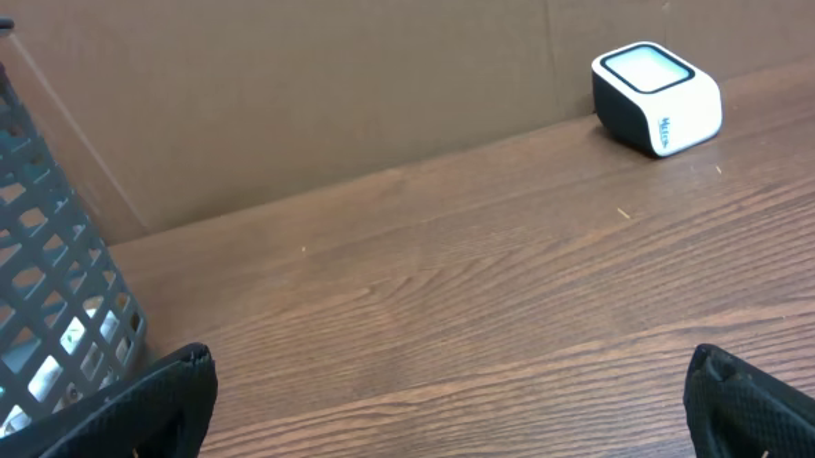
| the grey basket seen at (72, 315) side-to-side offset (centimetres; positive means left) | 25 |
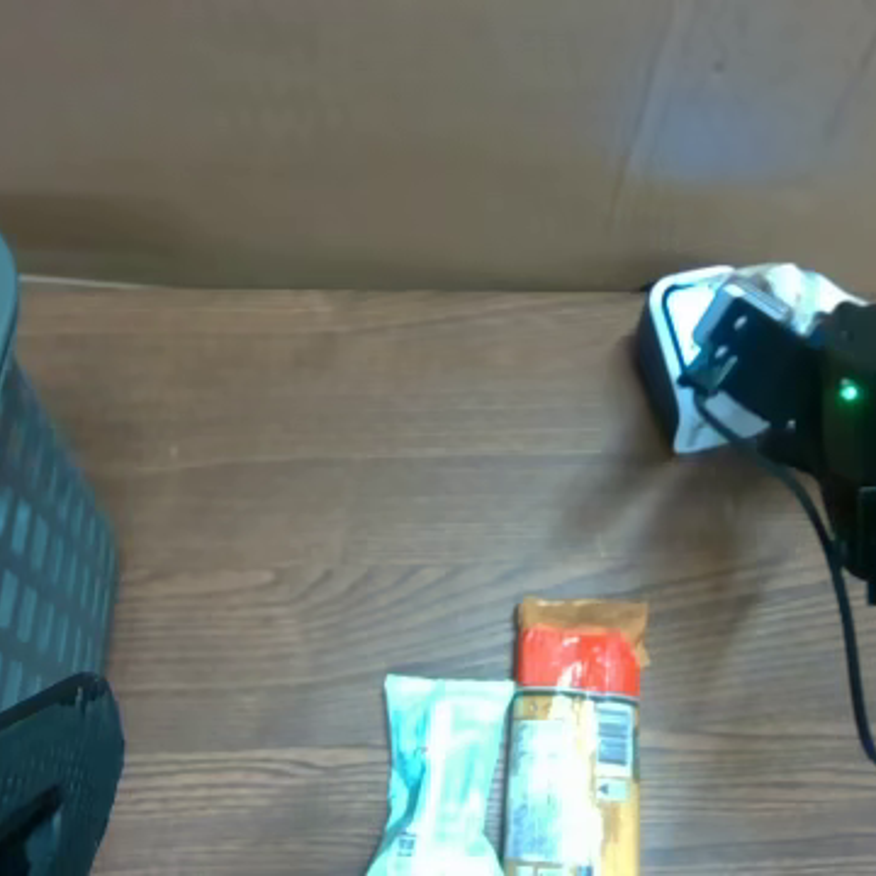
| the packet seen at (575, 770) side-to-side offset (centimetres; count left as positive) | -3 |
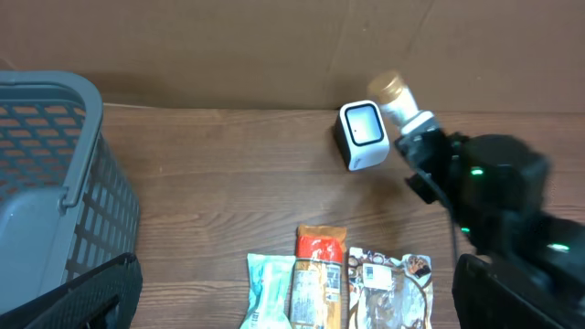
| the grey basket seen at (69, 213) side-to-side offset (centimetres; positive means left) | 23 |
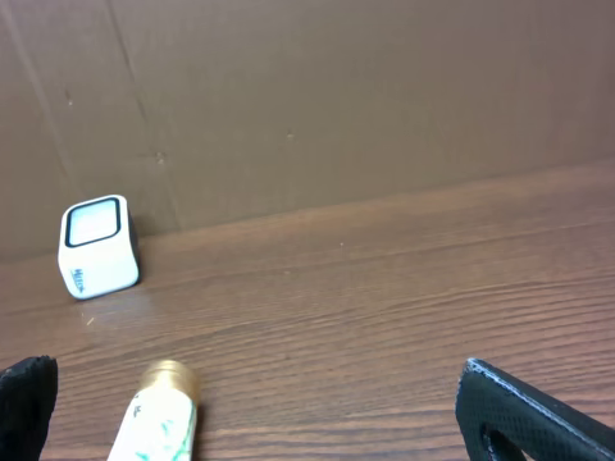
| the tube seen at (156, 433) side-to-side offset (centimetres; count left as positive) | 6 |
